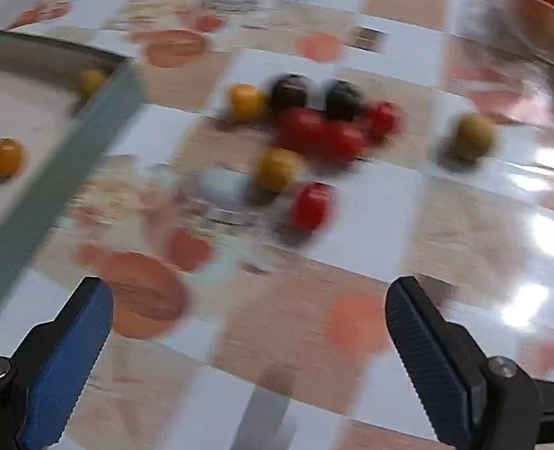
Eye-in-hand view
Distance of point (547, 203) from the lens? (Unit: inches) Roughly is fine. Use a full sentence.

In camera coordinates, point (547, 203) has a depth of 7 in.

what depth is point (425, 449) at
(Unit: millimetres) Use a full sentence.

Looking through the camera, point (425, 449) is about 147 mm away.

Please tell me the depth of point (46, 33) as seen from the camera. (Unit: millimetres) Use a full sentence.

The estimated depth of point (46, 33) from the camera is 297 mm.

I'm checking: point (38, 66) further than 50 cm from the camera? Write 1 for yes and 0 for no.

0

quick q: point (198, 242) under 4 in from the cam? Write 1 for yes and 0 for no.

0

